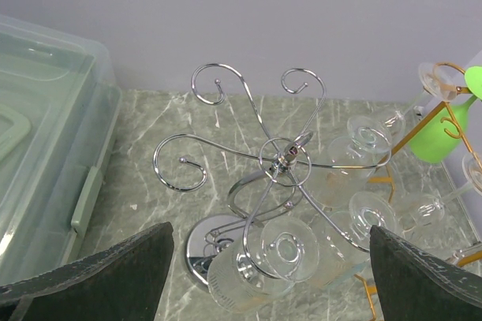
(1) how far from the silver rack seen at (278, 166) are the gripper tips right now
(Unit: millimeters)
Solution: The fingertips are 195 millimeters from the silver rack seen at (278, 166).
